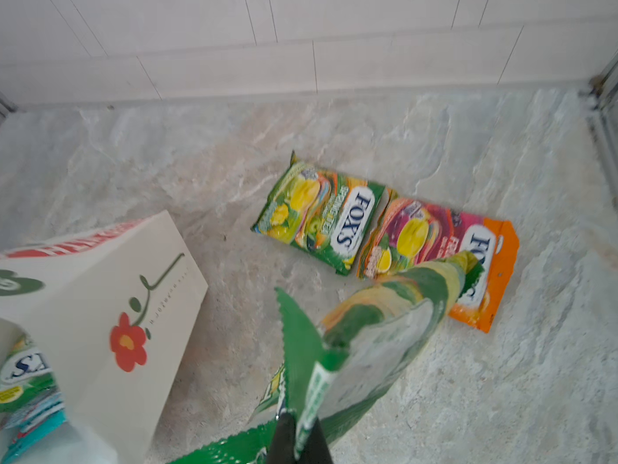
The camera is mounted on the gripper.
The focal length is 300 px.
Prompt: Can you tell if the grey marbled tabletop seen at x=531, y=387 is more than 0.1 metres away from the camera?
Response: Yes.

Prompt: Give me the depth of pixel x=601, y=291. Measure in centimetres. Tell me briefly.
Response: Relative to the camera, pixel x=601, y=291 sits at a depth of 34.7 centimetres.

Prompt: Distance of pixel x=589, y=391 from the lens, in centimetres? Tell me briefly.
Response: The camera sees pixel x=589, y=391 at a depth of 30.2 centimetres.

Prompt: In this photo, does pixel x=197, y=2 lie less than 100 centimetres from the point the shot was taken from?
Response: Yes.

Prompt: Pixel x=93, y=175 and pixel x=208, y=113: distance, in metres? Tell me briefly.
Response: The estimated distance from pixel x=208, y=113 to pixel x=93, y=175 is 0.237 metres.

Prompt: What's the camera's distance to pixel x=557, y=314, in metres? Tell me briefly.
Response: Pixel x=557, y=314 lies at roughly 0.340 metres from the camera.

